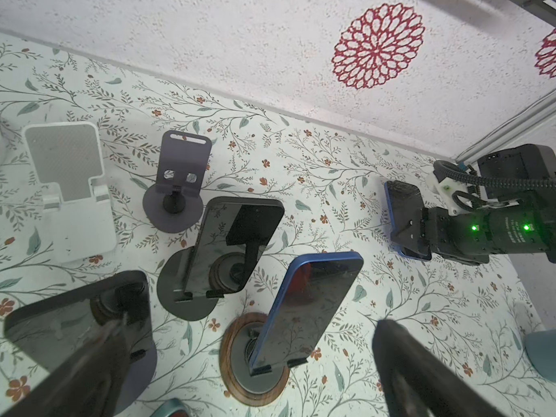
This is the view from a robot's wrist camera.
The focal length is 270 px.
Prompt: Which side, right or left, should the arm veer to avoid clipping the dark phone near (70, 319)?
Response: right

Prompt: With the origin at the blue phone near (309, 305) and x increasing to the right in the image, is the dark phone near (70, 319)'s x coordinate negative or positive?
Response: negative

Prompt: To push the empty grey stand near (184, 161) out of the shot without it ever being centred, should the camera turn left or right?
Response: right

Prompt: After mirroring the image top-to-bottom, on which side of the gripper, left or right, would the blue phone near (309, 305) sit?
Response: right

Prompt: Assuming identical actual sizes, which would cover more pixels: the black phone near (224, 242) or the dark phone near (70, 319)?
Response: the dark phone

